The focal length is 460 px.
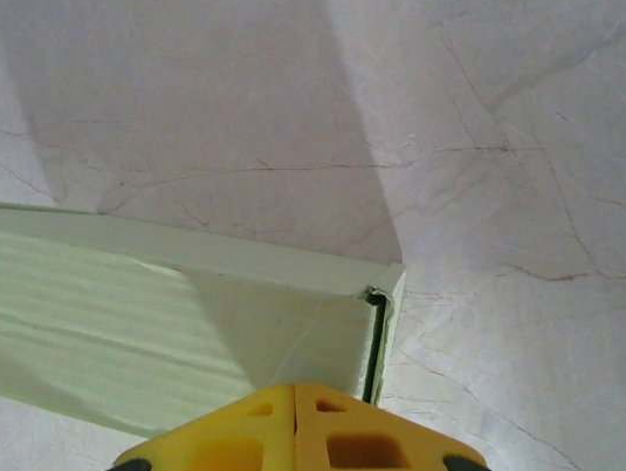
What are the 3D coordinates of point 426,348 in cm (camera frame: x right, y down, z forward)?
(4.5, 4.5, 18.6)

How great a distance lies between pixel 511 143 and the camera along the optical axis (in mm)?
183

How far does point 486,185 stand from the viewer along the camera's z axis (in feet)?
0.603

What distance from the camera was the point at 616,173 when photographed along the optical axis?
17.4 cm

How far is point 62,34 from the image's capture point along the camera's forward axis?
0.761ft

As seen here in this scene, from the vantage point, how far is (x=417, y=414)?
18.6 centimetres

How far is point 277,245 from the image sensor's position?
20.1 cm

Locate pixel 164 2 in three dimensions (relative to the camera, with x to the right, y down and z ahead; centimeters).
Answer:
(-7.2, -11.3, 21.9)

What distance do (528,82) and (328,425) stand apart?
0.163 metres

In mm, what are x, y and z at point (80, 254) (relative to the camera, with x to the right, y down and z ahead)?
(-55, 5, 105)

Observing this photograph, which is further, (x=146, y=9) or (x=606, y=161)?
(x=146, y=9)

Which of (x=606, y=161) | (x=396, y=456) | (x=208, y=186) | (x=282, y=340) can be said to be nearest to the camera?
(x=396, y=456)

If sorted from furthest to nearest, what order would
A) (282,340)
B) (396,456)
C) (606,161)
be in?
(606,161), (282,340), (396,456)

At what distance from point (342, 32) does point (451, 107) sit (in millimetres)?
57

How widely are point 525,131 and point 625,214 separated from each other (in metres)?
0.046

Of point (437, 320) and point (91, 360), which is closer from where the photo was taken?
point (91, 360)

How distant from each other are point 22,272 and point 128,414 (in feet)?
0.143

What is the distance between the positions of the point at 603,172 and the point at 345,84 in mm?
105

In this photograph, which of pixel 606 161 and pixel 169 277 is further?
pixel 606 161

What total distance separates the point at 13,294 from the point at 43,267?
0.011 meters

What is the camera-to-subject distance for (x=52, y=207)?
0.749 ft

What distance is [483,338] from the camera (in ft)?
0.597

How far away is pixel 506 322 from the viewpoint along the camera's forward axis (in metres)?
0.180
